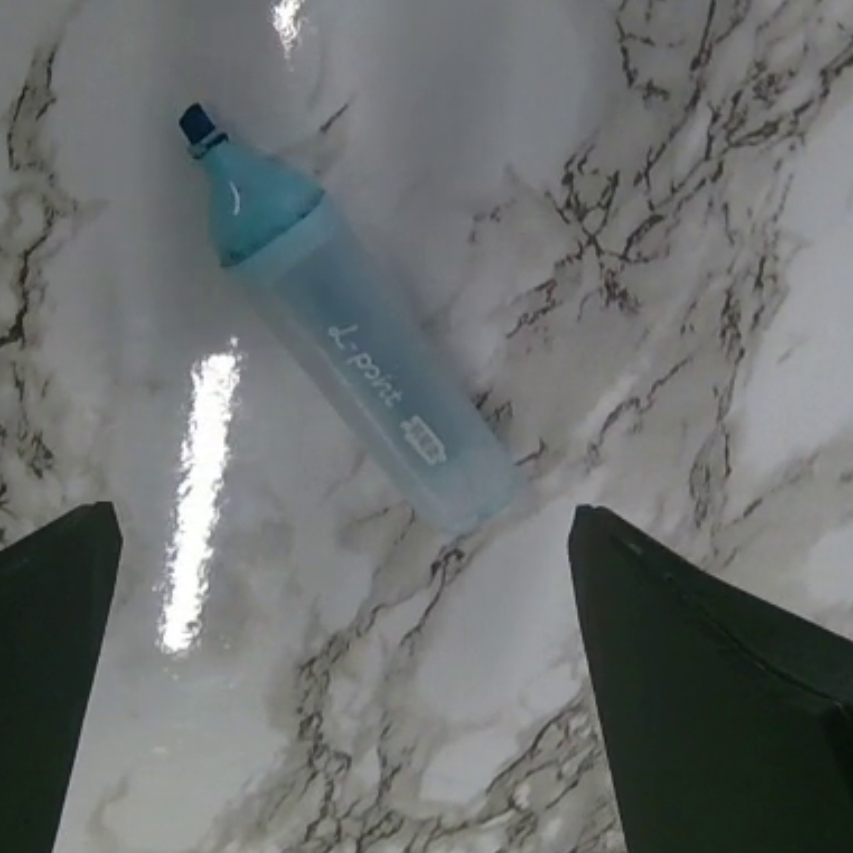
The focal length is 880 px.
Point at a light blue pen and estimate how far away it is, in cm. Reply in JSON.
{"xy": [280, 233], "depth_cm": 15.3}
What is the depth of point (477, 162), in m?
0.17
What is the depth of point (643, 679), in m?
0.11
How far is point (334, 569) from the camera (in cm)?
20.7
